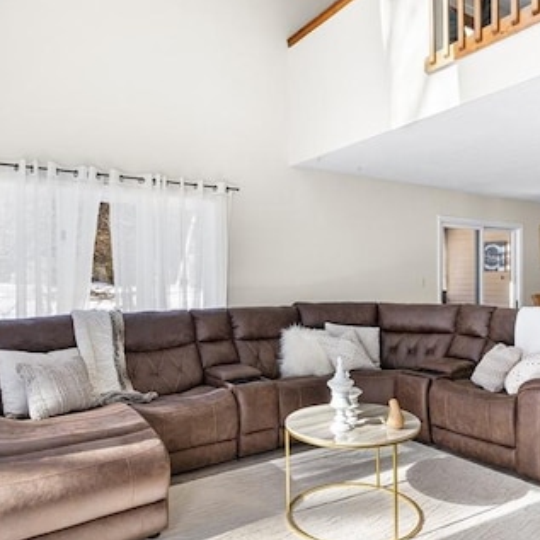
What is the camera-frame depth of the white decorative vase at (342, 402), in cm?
250.8
